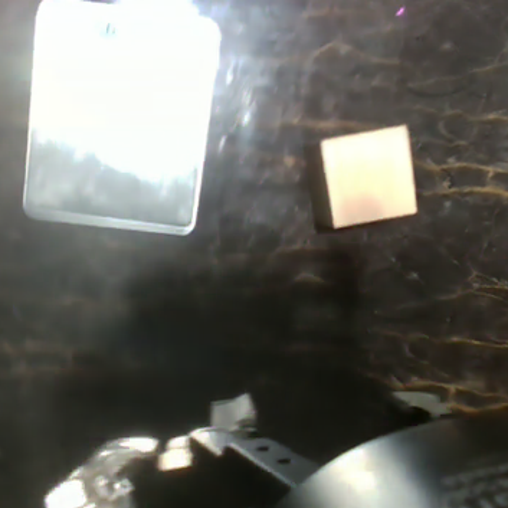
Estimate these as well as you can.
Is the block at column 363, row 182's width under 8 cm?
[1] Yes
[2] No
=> [1] Yes
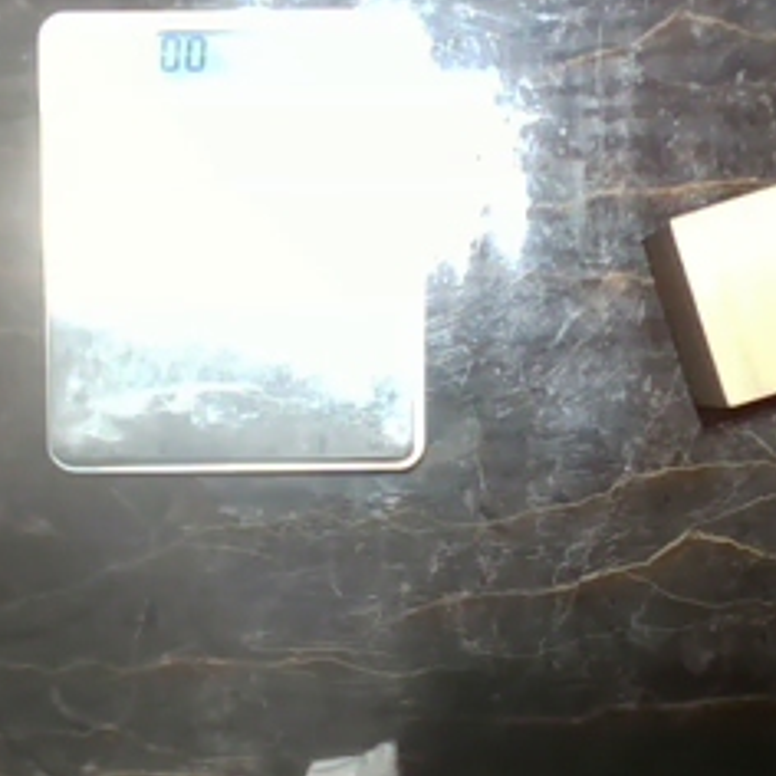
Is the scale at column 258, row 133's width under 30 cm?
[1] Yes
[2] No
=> [1] Yes
